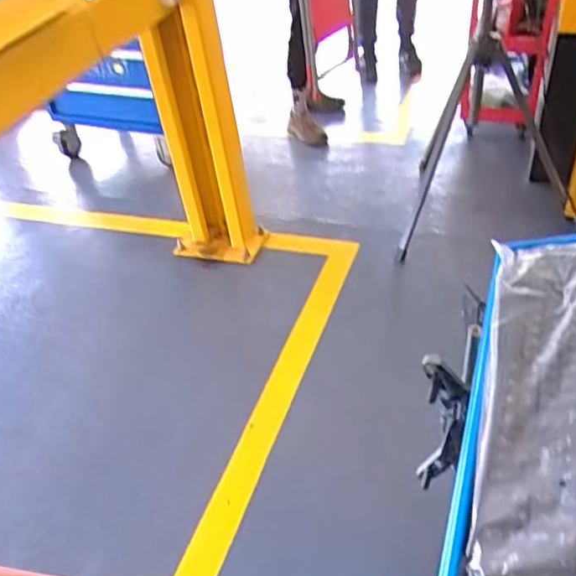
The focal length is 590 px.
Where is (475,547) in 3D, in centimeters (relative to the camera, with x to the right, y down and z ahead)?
(15.2, 21.2, 44.4)

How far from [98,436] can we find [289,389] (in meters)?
0.627

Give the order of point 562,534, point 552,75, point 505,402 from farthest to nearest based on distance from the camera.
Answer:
point 552,75 → point 505,402 → point 562,534

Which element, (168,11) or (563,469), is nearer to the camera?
(563,469)

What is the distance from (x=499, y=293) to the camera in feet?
2.167

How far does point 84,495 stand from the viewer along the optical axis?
69.09 inches

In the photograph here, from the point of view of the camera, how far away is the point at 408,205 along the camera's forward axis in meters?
2.551

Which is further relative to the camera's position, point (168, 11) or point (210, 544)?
point (168, 11)

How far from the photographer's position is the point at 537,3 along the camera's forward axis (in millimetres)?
2492

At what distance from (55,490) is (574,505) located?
1.678 meters

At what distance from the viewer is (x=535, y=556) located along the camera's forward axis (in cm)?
42.3

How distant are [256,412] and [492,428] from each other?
4.307 ft

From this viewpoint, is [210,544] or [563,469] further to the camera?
[210,544]

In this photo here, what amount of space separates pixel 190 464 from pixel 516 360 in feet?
4.604

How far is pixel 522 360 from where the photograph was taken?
601 mm

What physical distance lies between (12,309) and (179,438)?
39.12 inches

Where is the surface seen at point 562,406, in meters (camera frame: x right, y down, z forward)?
(0.260, 0.114, 0.536)

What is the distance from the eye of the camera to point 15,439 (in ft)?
6.261

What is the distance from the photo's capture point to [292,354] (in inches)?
75.95

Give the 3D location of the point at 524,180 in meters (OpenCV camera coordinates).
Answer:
(1.049, -0.450, 2.690)

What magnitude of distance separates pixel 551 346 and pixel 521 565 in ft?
0.821

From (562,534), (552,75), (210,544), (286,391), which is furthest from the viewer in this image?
(552,75)

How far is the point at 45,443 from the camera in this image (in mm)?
1877
